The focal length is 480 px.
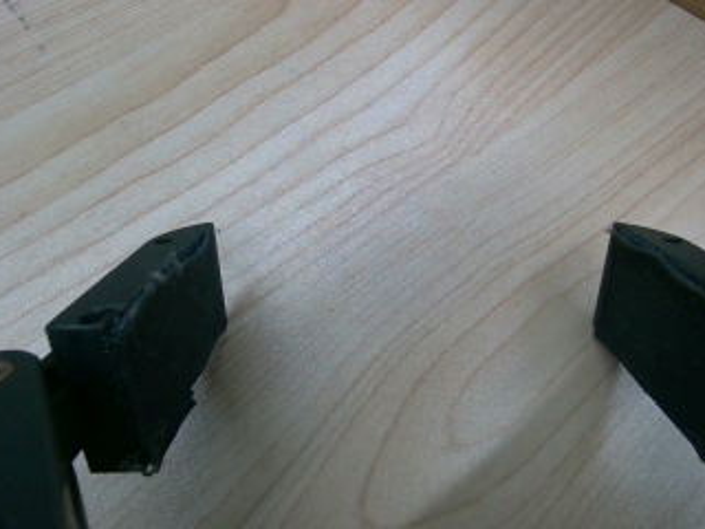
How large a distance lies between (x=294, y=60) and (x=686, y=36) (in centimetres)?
11.2

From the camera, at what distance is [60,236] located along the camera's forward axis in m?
0.112

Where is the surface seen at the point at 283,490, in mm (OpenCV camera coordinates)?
(-13, 41, 88)

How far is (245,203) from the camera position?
114mm

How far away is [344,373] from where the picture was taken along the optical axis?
0.316 feet

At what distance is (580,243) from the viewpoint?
0.106 m

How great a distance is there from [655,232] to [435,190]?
0.050m

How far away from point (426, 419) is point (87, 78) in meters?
0.124

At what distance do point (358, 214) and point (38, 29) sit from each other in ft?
0.362

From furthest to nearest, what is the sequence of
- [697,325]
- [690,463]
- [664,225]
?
[664,225]
[690,463]
[697,325]

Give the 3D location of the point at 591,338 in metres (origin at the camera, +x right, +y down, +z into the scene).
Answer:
(0.050, 0.015, 0.097)

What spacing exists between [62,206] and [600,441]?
128 millimetres

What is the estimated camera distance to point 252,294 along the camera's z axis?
0.104 m

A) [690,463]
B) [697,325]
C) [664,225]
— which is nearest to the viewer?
[697,325]

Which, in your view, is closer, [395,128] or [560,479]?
[560,479]

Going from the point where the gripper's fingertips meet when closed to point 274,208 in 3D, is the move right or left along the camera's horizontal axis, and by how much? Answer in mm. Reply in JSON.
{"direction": "left", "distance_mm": 34}

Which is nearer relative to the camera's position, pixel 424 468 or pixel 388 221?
pixel 424 468

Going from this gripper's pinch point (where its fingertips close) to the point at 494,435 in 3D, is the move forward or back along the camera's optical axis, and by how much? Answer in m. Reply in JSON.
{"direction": "back", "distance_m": 0.021}

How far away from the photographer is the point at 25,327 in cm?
10.3

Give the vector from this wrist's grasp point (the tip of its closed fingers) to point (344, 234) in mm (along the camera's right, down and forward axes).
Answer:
(-18, -9, -1)

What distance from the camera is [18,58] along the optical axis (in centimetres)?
13.6

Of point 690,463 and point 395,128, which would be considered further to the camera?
point 395,128

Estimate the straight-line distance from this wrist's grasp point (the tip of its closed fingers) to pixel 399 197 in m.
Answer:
0.019

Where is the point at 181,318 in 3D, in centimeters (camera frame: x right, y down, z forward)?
(-2.7, 0.9, 7.7)

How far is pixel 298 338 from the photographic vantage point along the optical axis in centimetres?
10.0

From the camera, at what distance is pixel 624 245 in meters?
0.074

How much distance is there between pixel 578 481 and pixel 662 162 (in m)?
0.079
